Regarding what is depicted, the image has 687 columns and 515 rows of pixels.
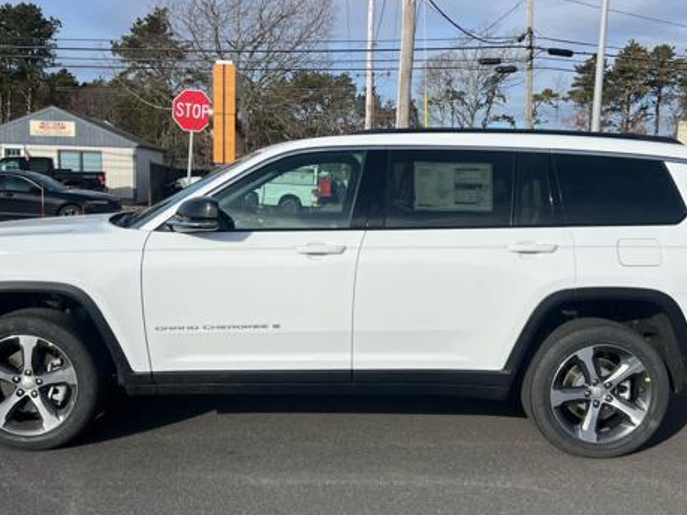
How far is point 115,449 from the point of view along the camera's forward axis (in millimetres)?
4044

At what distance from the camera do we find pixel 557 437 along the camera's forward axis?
4026 millimetres

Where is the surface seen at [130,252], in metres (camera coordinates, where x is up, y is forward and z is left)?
(0.03, 3.82, 1.17)

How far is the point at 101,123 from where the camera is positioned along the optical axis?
129ft

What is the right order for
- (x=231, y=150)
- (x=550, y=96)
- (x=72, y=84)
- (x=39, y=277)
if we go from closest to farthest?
(x=39, y=277)
(x=231, y=150)
(x=550, y=96)
(x=72, y=84)

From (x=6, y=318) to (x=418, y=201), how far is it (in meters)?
2.41

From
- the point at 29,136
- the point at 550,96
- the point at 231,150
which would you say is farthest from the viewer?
the point at 550,96

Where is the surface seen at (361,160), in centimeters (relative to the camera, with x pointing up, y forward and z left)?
(55, 400, -10)

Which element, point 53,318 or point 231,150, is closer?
point 53,318

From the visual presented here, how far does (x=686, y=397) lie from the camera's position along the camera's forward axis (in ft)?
17.2

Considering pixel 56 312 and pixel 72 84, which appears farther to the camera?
pixel 72 84

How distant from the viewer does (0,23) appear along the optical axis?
6699cm

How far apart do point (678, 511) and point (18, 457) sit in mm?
3546

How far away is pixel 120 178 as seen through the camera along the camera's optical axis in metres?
37.9

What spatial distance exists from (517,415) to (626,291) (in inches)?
50.6

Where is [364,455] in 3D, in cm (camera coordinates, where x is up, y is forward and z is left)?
(-115, 403, -12)

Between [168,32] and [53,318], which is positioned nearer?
[53,318]

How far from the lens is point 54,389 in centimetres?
396

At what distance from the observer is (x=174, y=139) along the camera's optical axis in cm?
5331

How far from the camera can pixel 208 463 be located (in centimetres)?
390

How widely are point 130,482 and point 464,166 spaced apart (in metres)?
2.51

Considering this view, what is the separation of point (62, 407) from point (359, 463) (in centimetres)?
175

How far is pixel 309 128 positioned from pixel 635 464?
131 feet
